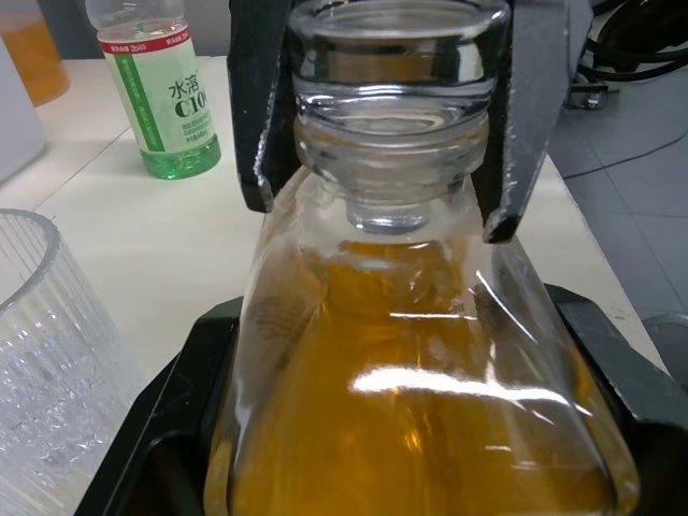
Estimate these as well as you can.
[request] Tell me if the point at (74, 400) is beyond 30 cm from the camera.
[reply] no
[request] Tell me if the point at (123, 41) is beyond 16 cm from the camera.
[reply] yes
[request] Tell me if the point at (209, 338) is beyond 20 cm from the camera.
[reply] no
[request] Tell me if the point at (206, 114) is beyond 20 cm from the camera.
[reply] yes
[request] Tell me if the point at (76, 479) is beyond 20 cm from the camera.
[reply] no
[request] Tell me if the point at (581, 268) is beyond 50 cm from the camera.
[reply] no
